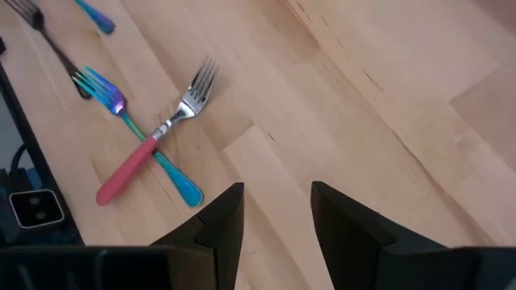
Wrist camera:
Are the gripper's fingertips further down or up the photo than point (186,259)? up
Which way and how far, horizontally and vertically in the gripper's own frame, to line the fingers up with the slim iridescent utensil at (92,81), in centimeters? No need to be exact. left 20 and up 2
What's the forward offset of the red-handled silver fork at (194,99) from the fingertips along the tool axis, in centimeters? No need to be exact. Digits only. 17
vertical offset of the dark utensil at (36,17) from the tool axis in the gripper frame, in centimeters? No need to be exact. up 10
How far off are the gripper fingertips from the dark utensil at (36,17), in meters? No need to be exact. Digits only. 0.43
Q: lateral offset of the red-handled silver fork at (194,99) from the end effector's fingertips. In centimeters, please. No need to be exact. left 7
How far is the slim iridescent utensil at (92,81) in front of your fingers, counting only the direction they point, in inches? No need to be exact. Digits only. 8
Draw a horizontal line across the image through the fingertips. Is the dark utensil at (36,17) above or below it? above
